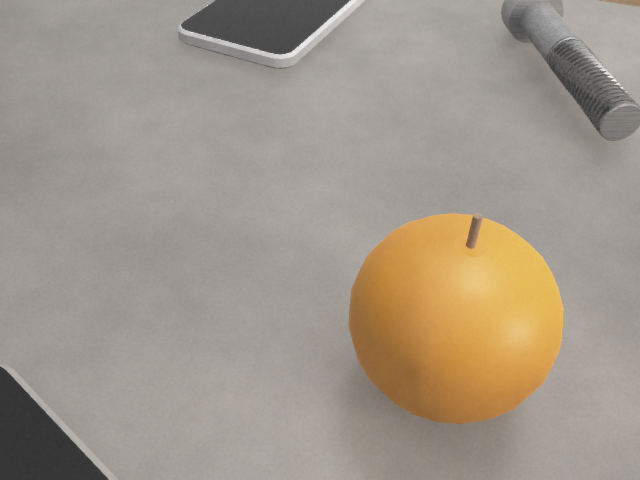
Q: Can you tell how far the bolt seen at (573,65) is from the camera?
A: 329 mm
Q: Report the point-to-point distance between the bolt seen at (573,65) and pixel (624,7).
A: 145 mm
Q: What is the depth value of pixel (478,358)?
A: 169 mm
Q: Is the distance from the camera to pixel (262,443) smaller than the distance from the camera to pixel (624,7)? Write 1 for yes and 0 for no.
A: 1
